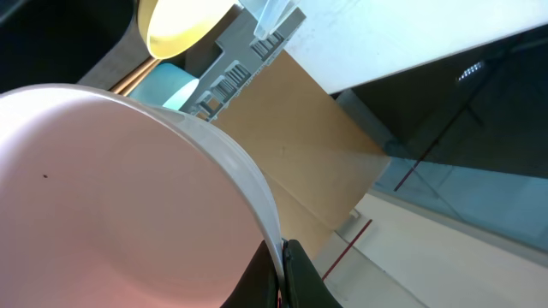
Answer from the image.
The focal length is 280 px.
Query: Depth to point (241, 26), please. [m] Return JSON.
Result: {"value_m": 0.515}
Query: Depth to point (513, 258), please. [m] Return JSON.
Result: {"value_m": 2.040}
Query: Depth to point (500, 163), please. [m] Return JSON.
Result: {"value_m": 1.725}
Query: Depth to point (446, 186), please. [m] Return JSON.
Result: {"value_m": 2.554}
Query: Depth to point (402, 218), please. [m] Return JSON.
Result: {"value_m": 2.999}
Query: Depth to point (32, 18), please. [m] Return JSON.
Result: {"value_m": 0.152}
